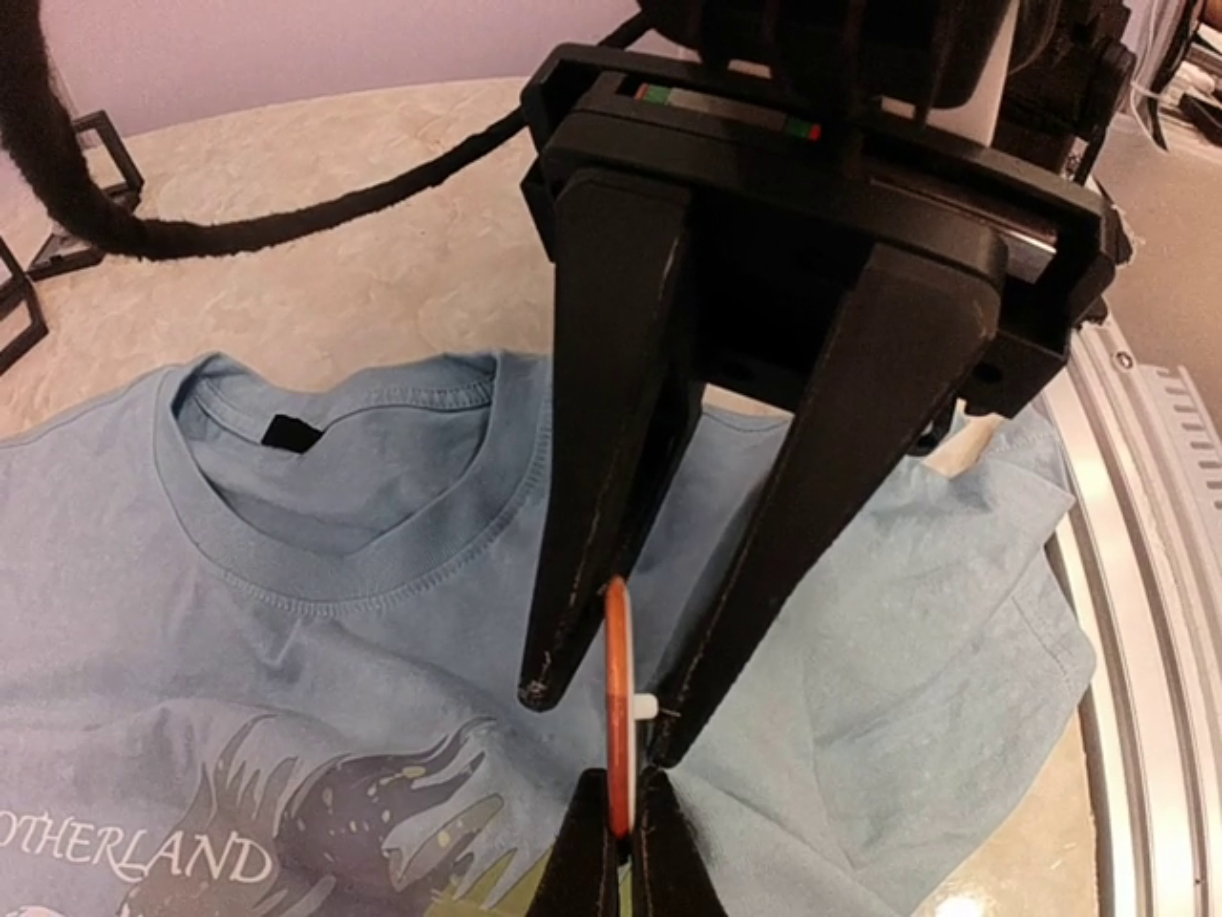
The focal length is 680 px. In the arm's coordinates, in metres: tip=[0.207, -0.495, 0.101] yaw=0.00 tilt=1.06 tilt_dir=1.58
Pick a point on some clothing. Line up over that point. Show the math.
Clothing: pixel (260, 715)
Where the gripper would land: (620, 793)
Gap right in the picture ~ -0.115 m
Gap up in the picture ~ 0.028 m
Picture right, in the arm's axes = (cos(yaw), sin(yaw)) = (cos(0.00), sin(0.00)) = (1.000, 0.000)
Picture up, in the arm's axes = (-sin(yaw), cos(yaw)) = (0.000, 1.000)
Move = gap right * picture right + gap up * picture up = -0.115 * (1.000, 0.000) + 0.028 * (0.000, 1.000) = (-0.115, 0.028) m
Target = tip + move = (0.207, -0.495) + (-0.115, 0.028) = (0.092, -0.467) m
Length of the move = sqrt((-0.115)**2 + 0.028**2) = 0.118 m
Lined up before moving (within 0.02 m)? 0.118 >= 0.02, so no
